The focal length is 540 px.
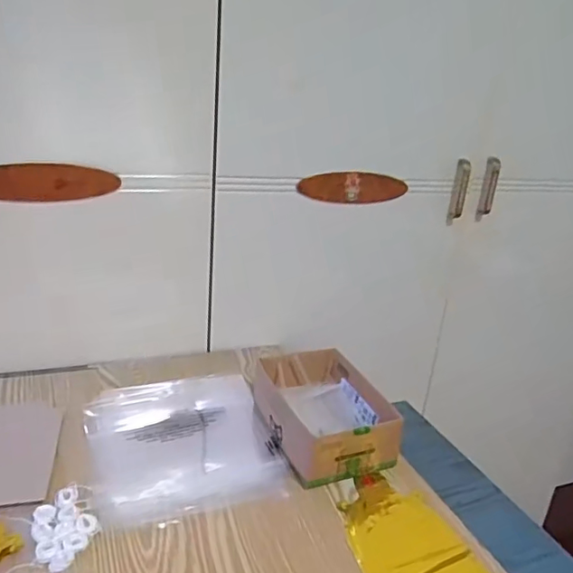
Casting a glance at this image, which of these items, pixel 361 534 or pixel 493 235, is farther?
pixel 493 235

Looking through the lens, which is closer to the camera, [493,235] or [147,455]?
[147,455]

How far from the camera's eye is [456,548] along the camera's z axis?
54.4cm

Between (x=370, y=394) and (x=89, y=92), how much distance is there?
0.546m

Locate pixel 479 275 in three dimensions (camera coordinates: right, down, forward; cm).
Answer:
(49.5, -2.9, 138.9)

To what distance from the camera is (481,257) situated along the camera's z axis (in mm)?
1378

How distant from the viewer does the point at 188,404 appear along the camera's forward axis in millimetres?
736

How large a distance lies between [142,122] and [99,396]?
1.257ft

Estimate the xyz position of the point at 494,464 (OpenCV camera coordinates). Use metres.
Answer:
(0.586, 0.500, 1.524)

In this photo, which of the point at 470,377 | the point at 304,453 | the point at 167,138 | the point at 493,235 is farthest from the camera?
the point at 470,377

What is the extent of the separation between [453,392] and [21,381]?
3.741 feet

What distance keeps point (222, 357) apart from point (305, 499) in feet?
1.058

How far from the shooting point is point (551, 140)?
1.203 metres

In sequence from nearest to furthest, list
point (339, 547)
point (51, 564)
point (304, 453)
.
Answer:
1. point (51, 564)
2. point (339, 547)
3. point (304, 453)

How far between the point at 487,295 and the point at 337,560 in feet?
3.348

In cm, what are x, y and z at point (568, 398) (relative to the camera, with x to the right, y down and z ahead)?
(72.3, 28.6, 138.6)

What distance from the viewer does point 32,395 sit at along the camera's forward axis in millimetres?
732

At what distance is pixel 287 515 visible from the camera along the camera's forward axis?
574mm

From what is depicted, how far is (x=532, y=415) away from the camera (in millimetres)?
1446

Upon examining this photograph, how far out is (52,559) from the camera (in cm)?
49.1

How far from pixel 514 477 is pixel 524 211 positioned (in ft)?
2.475

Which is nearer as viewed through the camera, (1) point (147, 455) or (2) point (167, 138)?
(1) point (147, 455)

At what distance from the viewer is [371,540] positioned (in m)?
0.553
